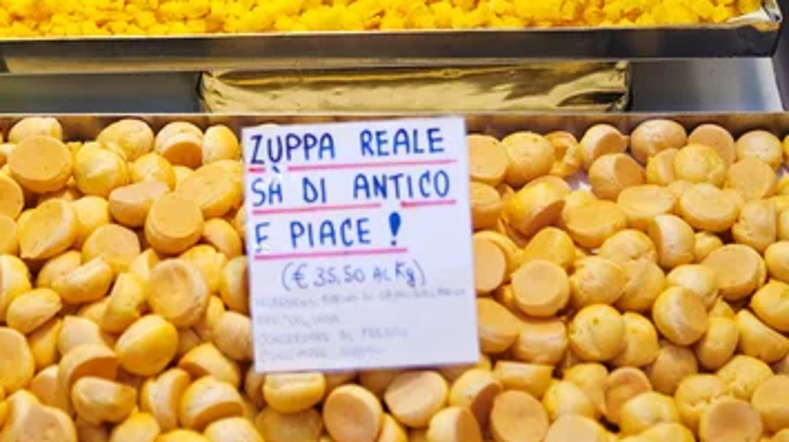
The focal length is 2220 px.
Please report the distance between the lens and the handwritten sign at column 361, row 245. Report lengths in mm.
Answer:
1103 millimeters
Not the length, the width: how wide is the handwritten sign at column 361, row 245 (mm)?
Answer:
110 millimeters
